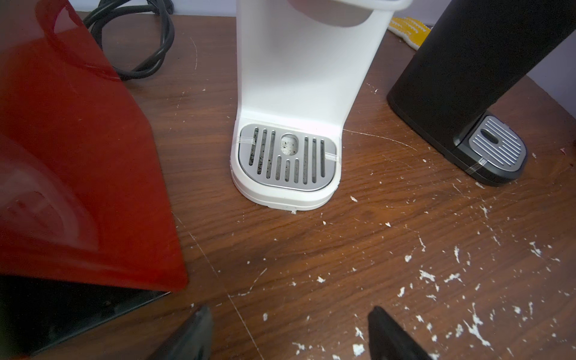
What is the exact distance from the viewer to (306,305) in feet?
0.56

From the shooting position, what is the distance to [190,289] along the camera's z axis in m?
0.16

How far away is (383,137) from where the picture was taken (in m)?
0.28

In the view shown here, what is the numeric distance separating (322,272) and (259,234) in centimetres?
6.6

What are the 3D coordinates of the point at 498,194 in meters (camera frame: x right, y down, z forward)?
(0.289, 0.007, 0.276)

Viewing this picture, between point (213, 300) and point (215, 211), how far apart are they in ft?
0.23

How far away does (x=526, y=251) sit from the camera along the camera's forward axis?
24.1 centimetres

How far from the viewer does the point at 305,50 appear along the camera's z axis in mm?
171

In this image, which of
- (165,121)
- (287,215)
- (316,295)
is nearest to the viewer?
(316,295)

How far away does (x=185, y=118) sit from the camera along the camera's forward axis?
0.23 metres

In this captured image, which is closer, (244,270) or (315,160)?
(244,270)

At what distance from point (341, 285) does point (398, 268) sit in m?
0.07

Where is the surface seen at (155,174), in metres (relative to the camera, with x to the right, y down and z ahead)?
(-0.122, -0.012, 0.187)

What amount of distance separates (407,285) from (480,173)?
0.19m

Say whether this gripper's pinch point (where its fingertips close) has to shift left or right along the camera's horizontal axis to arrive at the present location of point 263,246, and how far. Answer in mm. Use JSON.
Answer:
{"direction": "left", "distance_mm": 22}

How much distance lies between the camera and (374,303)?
181 mm

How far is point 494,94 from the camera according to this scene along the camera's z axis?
0.746 feet

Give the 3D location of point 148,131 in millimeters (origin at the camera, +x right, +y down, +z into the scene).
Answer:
(-145, -55, 209)

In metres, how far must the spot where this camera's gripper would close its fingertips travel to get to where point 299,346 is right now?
0.09

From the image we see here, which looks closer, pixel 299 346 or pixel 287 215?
pixel 299 346

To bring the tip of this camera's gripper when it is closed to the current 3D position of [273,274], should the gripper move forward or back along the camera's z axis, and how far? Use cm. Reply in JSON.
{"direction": "forward", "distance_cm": 8.1}

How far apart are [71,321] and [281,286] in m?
0.15

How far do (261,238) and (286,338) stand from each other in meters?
0.08

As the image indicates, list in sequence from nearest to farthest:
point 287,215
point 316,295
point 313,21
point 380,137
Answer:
point 313,21 → point 316,295 → point 287,215 → point 380,137

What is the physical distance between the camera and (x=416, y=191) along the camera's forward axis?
250 millimetres

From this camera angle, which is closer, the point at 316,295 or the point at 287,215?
the point at 316,295

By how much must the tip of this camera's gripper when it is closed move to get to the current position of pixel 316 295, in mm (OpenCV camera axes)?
(25, 36, 80)
